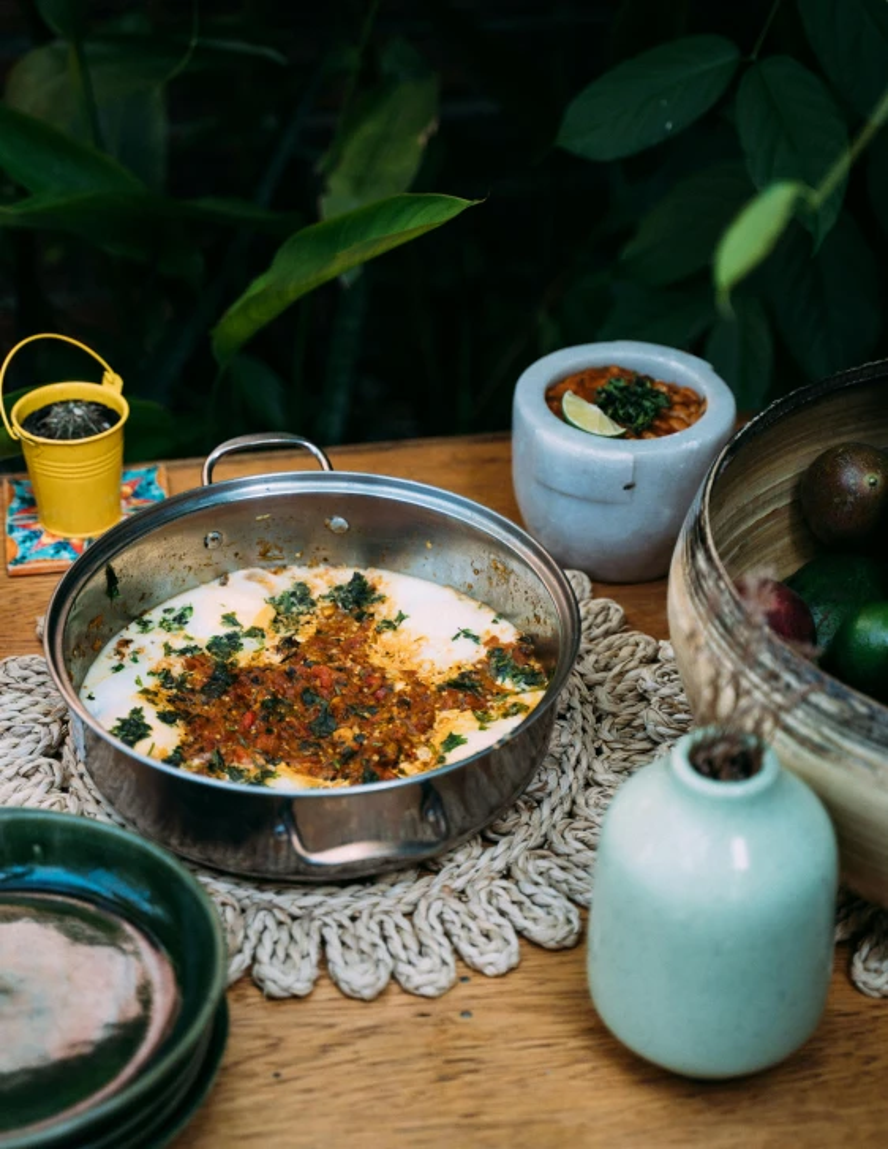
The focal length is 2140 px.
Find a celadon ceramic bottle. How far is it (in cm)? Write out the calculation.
Position in the image: (711, 917)
Endpoints: (702, 730), (708, 1075)
Apparent span = √((708 - 702)² + (1075 - 730)²) = 345 px
Real span ≈ 15.1 cm
Distance = focal length · real span / apparent span = 2140 · 15.1 / 345 = 93.7 cm
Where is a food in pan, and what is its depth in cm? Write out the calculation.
Position in the image: (315, 677)
Endpoints: (84, 683), (542, 670)
Apparent span = √((542 - 84)² + (683 - 670)²) = 458 px
Real span ≈ 25.7 cm
Distance = focal length · real span / apparent span = 2140 · 25.7 / 458 = 120.1 cm
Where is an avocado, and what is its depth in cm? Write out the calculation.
Position in the image: (838, 590)
Endpoints: (809, 609), (879, 561)
Apparent span = √((879 - 809)² + (609 - 561)²) = 85 px
Real span ≈ 4.5 cm
Distance = focal length · real span / apparent span = 2140 · 4.5 / 85 = 113.3 cm
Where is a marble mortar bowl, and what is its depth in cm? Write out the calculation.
Position in the image: (617, 473)
Endpoints: (575, 565), (658, 346)
Apparent span = √((658 - 575)² + (565 - 346)²) = 234 px
Real span ≈ 13.9 cm
Distance = focal length · real span / apparent span = 2140 · 13.9 / 234 = 127.1 cm
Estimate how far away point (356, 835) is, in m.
1.041
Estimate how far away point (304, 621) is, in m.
1.256
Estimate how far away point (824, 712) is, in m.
0.980
